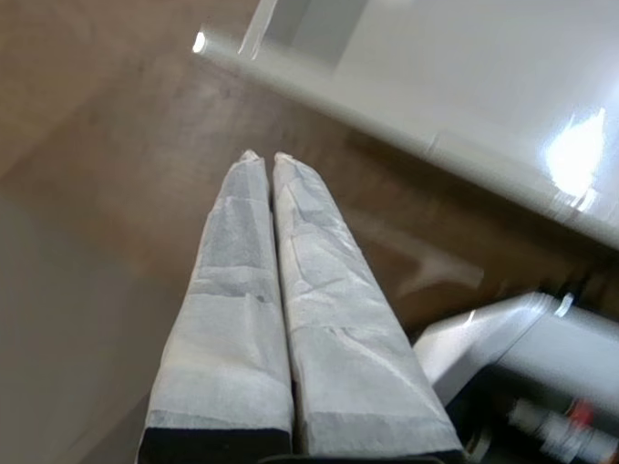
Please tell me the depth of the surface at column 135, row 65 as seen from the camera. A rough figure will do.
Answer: Its depth is about 45 in.
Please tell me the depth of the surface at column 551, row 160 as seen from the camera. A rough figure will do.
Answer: Its depth is about 27 in.
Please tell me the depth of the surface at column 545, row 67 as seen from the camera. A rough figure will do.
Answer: Its depth is about 27 in.
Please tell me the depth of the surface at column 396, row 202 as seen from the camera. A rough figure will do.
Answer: Its depth is about 44 in.
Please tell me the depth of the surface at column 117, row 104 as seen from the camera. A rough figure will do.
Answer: Its depth is about 45 in.
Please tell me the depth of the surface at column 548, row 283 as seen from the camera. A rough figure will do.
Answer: Its depth is about 43 in.
